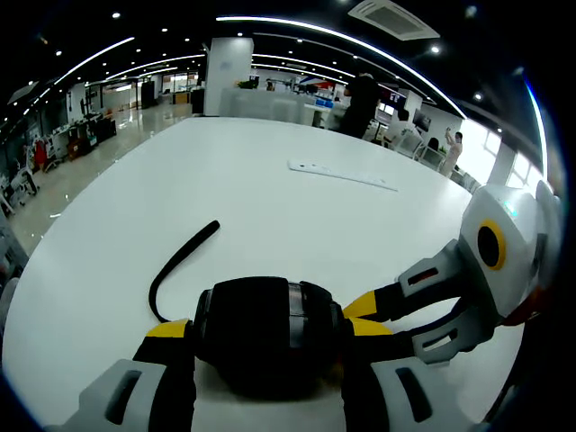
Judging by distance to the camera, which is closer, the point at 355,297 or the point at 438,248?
the point at 355,297

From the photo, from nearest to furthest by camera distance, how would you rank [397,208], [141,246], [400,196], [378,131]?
[141,246]
[397,208]
[400,196]
[378,131]

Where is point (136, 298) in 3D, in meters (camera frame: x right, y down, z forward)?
(-0.130, 0.065, 0.135)

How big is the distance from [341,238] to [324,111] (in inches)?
137.34

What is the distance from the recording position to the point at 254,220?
242 mm

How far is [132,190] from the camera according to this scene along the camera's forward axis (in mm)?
255

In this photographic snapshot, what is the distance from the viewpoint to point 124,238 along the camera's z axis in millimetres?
181

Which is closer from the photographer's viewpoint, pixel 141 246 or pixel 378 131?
pixel 141 246

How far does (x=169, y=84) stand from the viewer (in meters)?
3.87

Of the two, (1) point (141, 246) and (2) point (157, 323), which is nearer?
(2) point (157, 323)

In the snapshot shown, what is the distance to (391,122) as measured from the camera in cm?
259.7

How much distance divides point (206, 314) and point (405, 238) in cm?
31.6

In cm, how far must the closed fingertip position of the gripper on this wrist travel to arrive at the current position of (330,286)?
8.6

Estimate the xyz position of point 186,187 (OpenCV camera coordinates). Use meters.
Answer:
(-0.143, -0.066, 0.278)

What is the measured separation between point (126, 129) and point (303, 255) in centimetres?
508.8

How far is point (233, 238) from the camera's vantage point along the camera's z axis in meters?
0.21

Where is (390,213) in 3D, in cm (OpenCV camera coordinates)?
(22.1, -2.9, 32.0)

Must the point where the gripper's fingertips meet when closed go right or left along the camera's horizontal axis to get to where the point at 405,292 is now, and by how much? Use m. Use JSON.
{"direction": "right", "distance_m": 0.097}

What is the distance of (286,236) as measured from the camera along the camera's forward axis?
0.23 metres

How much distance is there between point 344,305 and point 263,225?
13.5cm

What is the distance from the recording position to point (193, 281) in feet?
0.54

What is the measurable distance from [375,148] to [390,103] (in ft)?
9.79

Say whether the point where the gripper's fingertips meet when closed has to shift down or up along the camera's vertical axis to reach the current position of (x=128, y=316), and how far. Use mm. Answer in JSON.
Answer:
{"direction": "down", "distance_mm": 20}

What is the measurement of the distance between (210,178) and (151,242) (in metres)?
0.16

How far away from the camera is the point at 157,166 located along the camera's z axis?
32.5 centimetres

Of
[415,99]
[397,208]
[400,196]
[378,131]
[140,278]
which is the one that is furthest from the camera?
[415,99]

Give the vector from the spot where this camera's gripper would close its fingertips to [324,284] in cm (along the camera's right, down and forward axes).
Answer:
(4.6, -0.1, 6.9)
